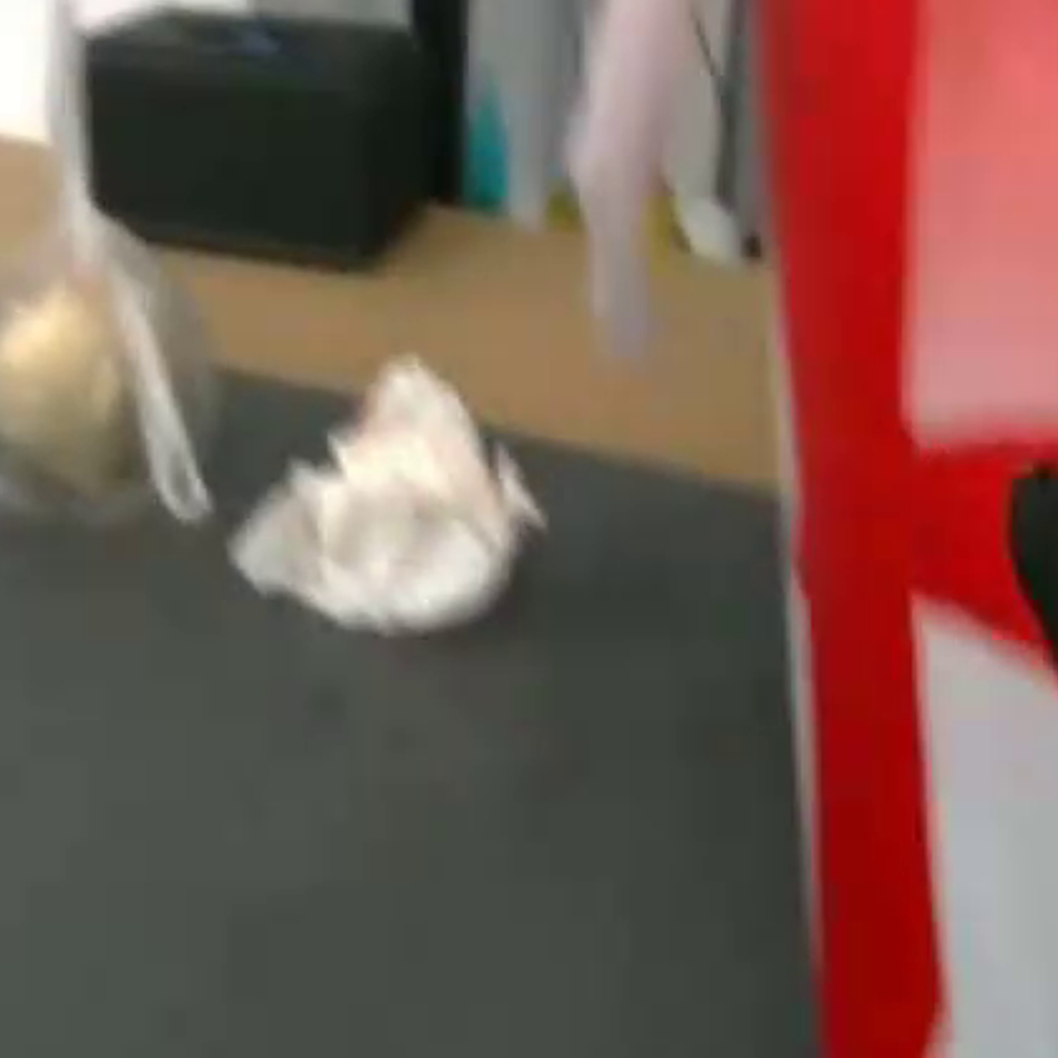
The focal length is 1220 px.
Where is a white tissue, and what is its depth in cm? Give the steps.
Position in the image: (391, 540)
Endpoints: (331, 466), (485, 612)
Size in the image = sqrt((485 - 331)^2 + (612 - 466)^2) = 212 px
Actual size ≈ 7.9 cm
Depth = focal length * actual size / size in the image = 1220 * 7.9 / 212 = 45.5 cm
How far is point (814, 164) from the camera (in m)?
0.208
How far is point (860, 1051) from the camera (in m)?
0.221
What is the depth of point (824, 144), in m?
0.203
